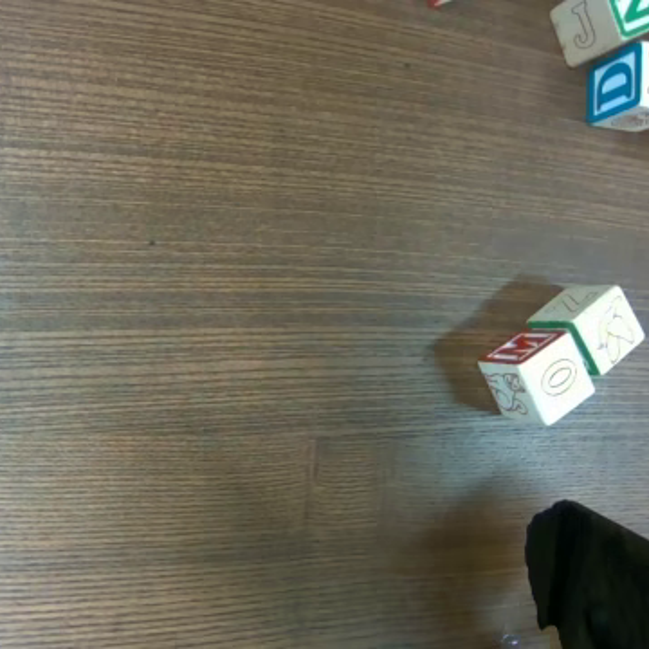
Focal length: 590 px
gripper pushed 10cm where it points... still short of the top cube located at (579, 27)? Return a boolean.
true
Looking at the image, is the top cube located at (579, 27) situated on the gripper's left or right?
right
